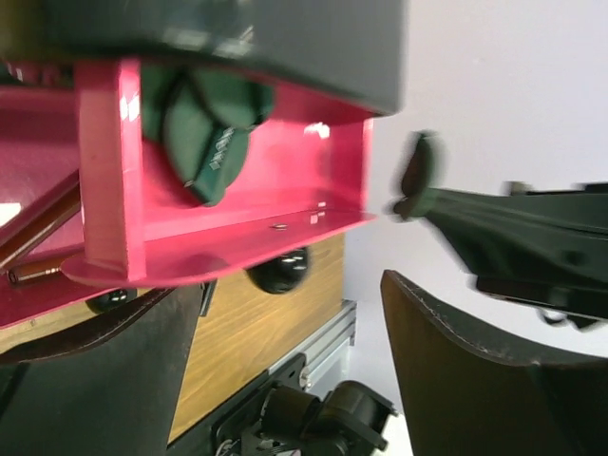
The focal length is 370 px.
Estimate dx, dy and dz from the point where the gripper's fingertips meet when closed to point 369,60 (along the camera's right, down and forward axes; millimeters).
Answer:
(32, -90, 5)

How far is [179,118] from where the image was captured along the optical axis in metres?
0.115

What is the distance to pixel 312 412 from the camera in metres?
0.425

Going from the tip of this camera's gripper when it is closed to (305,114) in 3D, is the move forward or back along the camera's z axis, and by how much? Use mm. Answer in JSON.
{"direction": "forward", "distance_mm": 45}

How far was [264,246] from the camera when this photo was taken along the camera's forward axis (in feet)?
0.439

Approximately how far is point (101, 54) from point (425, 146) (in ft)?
0.449

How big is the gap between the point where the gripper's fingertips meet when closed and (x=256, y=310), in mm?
299

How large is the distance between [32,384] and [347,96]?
12.8cm

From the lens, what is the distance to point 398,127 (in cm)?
64.1

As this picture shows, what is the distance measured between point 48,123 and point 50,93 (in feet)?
0.384

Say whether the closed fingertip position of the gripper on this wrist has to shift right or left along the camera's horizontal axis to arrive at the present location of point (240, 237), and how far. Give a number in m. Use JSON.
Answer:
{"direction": "left", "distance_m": 0.019}

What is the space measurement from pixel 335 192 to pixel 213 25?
0.537 feet

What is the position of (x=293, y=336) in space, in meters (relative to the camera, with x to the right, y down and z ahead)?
(-0.019, 0.146, 0.522)

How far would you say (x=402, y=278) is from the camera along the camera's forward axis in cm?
13.2

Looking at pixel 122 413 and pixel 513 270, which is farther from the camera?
pixel 513 270

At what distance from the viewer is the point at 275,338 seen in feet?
1.568

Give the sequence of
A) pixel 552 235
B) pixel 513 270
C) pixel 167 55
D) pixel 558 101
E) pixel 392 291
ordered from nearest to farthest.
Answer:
pixel 167 55 < pixel 392 291 < pixel 552 235 < pixel 513 270 < pixel 558 101

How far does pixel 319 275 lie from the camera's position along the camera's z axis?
583mm

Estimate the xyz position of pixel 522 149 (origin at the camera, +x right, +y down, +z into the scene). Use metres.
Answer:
(0.330, -0.127, 0.564)

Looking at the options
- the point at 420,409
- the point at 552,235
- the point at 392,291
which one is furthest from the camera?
the point at 552,235

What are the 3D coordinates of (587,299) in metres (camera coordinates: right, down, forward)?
(0.150, 0.036, 0.196)

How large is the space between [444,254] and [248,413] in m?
0.406

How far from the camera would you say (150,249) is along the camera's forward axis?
116 mm

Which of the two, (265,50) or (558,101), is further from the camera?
(558,101)

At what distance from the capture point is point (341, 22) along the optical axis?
0.413 feet

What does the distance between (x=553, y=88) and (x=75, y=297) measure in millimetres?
640

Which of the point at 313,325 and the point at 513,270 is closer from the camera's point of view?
the point at 513,270
